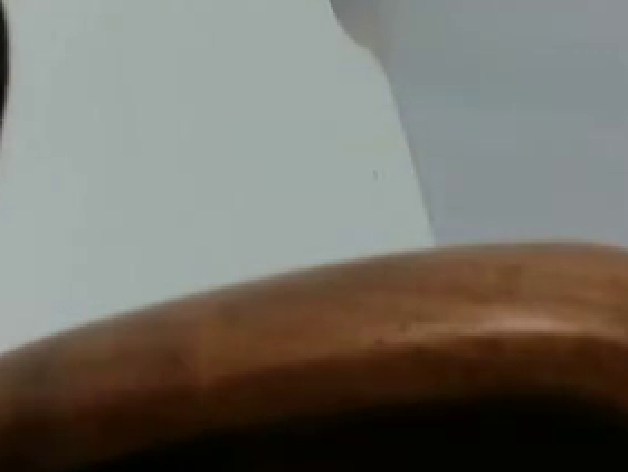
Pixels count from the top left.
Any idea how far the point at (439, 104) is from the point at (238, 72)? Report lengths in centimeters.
14.0 cm

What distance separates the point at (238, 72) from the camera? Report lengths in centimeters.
53.7 cm

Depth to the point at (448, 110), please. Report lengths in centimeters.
64.5 cm

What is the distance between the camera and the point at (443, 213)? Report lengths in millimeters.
682 mm

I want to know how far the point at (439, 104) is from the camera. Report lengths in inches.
25.4 in

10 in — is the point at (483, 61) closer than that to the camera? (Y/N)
N

